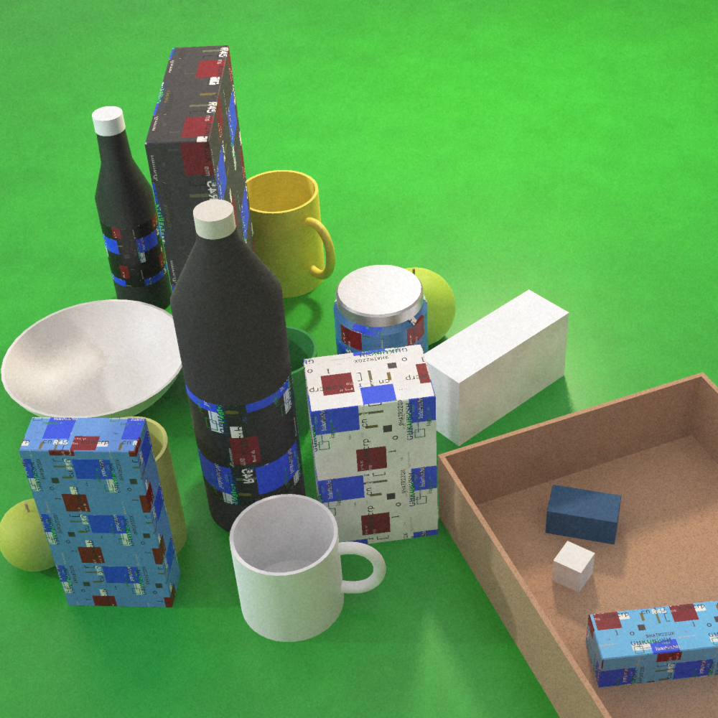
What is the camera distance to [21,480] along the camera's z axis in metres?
1.13

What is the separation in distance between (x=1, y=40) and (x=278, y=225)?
2.812ft

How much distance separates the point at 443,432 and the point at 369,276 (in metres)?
0.16

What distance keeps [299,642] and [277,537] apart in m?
0.09

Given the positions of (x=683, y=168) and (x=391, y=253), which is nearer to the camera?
(x=391, y=253)

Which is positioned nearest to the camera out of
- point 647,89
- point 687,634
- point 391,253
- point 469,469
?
point 687,634

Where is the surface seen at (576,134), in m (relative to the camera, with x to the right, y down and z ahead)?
(0.283, -0.292, 1.570)

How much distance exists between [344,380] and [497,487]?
194 mm

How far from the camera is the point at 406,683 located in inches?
36.87

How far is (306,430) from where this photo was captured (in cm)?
116.3

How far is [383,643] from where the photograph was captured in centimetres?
96.6

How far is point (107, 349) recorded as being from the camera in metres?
1.26

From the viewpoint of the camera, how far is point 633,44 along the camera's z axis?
176.0cm

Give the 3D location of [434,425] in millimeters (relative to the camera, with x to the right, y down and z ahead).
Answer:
(60, 53, 968)

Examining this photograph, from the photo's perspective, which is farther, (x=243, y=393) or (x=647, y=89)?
(x=647, y=89)

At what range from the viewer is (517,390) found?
115.9cm

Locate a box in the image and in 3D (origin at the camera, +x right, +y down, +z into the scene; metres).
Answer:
(375,442), at (0.013, 0.067, 0.972)

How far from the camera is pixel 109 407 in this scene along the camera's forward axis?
3.931 ft
